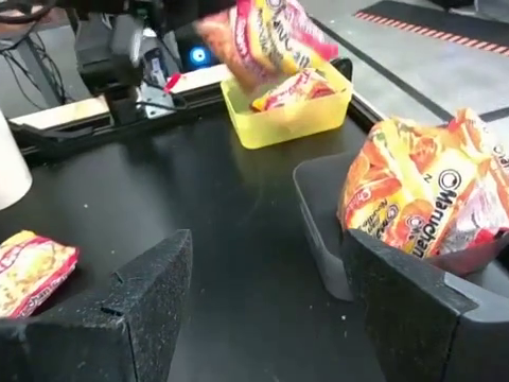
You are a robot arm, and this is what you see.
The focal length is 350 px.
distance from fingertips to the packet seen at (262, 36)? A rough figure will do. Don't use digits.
Two hundred sixty-three millimetres.

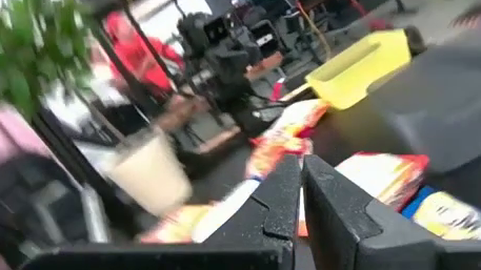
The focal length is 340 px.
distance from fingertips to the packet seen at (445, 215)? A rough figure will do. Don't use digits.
One hundred ninety-eight millimetres.

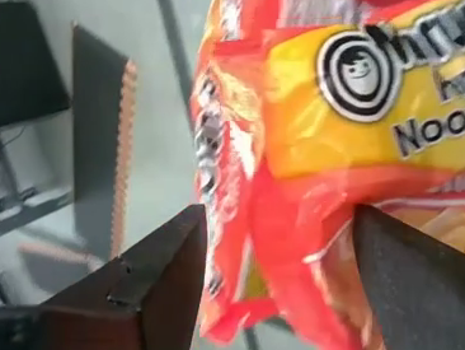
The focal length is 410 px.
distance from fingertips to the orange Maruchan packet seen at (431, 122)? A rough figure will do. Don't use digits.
Forty-six millimetres.

